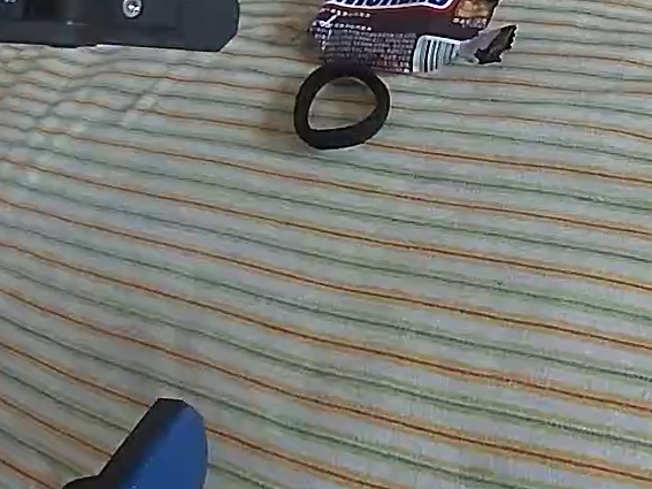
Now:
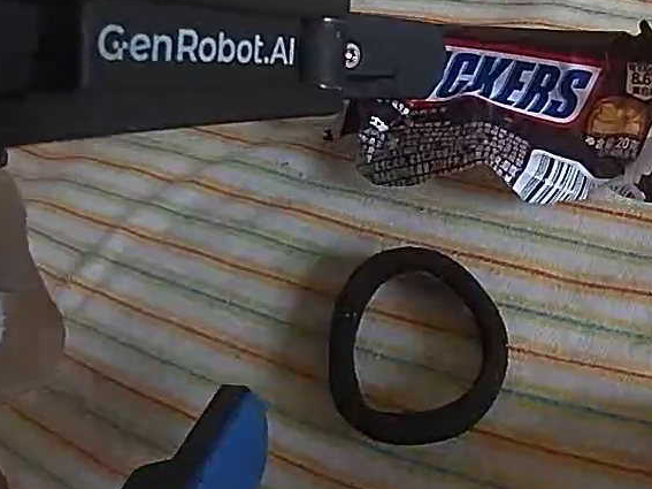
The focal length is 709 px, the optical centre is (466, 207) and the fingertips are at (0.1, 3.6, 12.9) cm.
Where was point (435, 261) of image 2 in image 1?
[352, 68]
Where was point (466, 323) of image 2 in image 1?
[369, 98]
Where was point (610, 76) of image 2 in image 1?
out of view
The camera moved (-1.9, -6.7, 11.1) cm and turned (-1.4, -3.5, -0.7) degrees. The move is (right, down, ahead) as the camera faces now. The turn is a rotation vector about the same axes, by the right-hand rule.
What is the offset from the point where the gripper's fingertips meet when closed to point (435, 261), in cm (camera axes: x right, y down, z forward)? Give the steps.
Match in image 1: (352, 68)
Lens distortion: small
Without the rotation = (352, 68) rotated by (1.4, 3.5, 0.7) degrees = (397, 50)
Shift in y = 50 - 261 = -211 px
Pixels from centre = 50 - 207 = -157 px
Depth = (focal length × move down - pixels from centre × move ahead) / shift = (709 × (-6.7) - (-157) × 11.1) / (-211) = (-4750.3 - (-1742.7)) / (-211) = -3007.6 / (-211) = 14.3 cm
Right of the camera = (x - centre x) × depth / focal length = (435 - 466) × 14.3 / 709 = -0.6 cm
Down from the camera = (y - centre y) × depth / focal length = (261 - 207) × 14.3 / 709 = 1.1 cm
Offset = (right, down, depth) - fingertips = (-0.6, 1.1, 14.3) - (0.1, 3.6, 12.9) = (-0.7, -2.5, 1.4) cm
Would closing now pinch that exact spot? no
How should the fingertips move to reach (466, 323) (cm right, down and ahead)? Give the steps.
Match in image 1: (369, 98)
Lens distortion: small
Without the rotation = (369, 98) rotated by (1.4, 3.5, 0.7) degrees = (414, 80)
Shift in y = 80 - 323 = -243 px
Pixels from centre = 80 - 207 = -127 px
Depth = (focal length × move down - pixels from centre × move ahead) / shift = (709 × (-6.7) - (-127) × 11.1) / (-243) = (-4750.3 - (-1409.7)) / (-243) = -3340.6 / (-243) = 13.7 cm
Right of the camera = (x - centre x) × depth / focal length = (466 - 466) × 13.7 / 709 = 0.0 cm
Down from the camera = (y - centre y) × depth / focal length = (323 - 207) × 13.7 / 709 = 2.2 cm
Offset = (right, down, depth) - fingertips = (0.0, 2.2, 13.7) - (0.1, 3.6, 12.9) = (-0.1, -1.4, 0.8) cm
Would closing now pinch that exact spot? maybe
